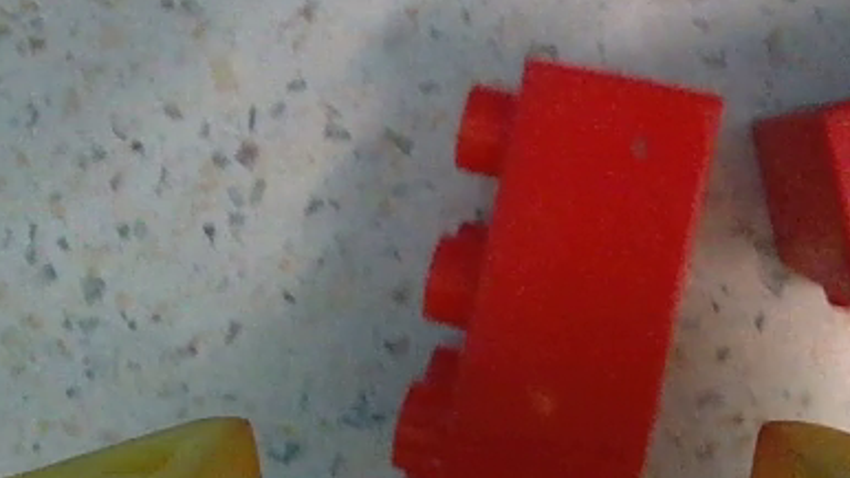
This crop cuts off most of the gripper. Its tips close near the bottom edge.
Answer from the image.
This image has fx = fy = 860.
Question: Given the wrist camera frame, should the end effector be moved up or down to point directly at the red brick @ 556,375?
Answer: Up

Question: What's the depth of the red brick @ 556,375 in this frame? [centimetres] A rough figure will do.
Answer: 8 cm

